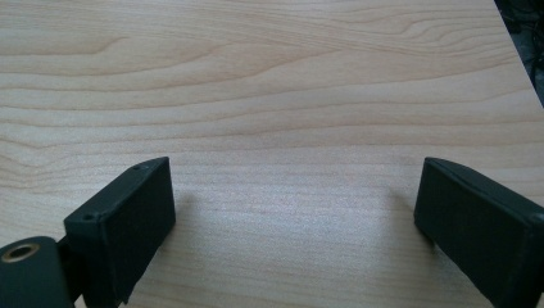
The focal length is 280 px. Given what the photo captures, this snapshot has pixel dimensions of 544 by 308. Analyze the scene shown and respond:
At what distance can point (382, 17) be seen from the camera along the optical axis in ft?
0.495

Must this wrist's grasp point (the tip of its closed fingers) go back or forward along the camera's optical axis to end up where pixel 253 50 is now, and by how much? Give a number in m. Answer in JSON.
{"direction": "forward", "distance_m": 0.027}

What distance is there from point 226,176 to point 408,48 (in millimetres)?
111

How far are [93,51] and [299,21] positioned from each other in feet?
0.351

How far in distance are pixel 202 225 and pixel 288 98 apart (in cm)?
6.5

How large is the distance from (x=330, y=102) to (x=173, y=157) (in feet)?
0.233

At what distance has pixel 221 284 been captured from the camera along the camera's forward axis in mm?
91

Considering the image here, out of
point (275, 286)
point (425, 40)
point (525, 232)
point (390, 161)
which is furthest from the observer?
point (425, 40)

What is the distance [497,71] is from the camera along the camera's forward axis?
133 millimetres

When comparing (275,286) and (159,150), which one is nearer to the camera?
(275,286)

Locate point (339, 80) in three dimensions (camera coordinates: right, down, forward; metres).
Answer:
(0.032, -0.034, 0.131)

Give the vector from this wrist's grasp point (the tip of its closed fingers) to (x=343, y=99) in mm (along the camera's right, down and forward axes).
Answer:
(23, -31, 13)

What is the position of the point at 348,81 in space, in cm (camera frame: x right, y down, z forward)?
(3.6, -3.4, 13.0)

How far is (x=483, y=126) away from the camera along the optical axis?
0.119 m

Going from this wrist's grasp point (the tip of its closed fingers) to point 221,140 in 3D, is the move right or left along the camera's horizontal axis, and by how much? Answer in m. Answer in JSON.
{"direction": "left", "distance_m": 0.030}

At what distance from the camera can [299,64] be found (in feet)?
0.442

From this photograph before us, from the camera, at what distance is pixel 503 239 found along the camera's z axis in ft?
0.194

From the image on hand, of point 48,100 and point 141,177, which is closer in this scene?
point 141,177

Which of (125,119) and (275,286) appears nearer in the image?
(275,286)

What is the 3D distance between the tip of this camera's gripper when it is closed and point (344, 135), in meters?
0.026

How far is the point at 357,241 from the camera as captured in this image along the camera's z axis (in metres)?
0.097

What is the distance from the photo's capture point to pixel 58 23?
14.8cm

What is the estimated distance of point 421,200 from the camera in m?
0.087

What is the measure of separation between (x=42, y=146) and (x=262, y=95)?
94mm

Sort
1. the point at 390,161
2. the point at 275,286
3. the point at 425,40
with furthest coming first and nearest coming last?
1. the point at 425,40
2. the point at 390,161
3. the point at 275,286

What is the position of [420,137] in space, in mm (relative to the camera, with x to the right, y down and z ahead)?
(62, -7, 117)

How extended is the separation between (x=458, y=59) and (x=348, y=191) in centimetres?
9.3
